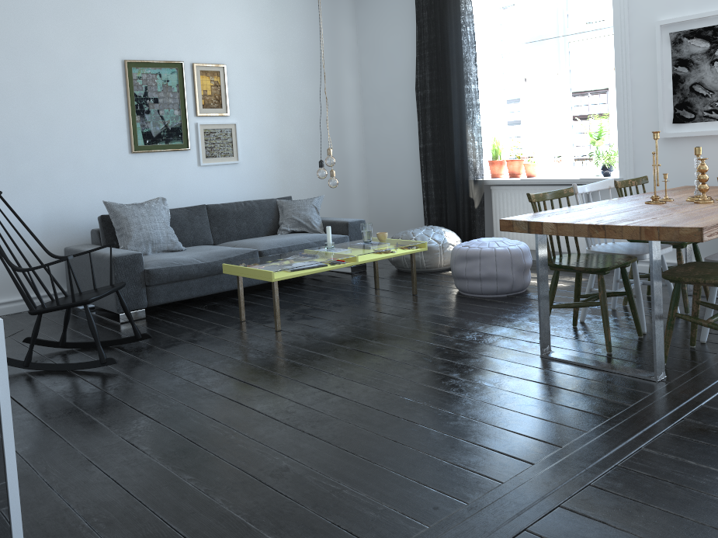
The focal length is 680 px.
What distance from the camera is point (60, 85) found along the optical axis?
554 cm

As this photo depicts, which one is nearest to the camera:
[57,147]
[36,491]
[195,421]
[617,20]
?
[36,491]

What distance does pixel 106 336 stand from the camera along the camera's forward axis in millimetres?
4580

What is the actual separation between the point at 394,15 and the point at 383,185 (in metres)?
1.85

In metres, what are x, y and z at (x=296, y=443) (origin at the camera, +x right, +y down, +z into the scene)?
(-0.24, 0.66, 2.72)

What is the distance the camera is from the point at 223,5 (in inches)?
253

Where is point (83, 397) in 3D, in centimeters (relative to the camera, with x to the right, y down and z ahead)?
(-133, 61, 342)

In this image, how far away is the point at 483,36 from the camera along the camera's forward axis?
6.62 metres

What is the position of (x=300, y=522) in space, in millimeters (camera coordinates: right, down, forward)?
(-174, 757, 2162)

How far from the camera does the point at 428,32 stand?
21.5 feet

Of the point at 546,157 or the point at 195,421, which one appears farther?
the point at 546,157

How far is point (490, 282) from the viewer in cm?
495

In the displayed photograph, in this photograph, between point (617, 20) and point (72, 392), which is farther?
point (617, 20)

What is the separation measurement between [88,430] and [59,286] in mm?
1510

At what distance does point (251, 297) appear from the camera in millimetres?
5516

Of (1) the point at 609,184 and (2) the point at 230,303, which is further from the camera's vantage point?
(2) the point at 230,303

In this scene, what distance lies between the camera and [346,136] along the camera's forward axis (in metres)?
7.56

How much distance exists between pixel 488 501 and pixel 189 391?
1.72 metres

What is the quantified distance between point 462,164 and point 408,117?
986mm

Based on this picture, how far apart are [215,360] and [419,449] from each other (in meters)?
1.65

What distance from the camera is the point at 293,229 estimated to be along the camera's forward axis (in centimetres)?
643

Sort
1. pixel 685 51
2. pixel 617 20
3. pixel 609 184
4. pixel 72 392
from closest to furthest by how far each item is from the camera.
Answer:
pixel 72 392 < pixel 609 184 < pixel 685 51 < pixel 617 20

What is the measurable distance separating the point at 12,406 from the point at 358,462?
6.03 feet
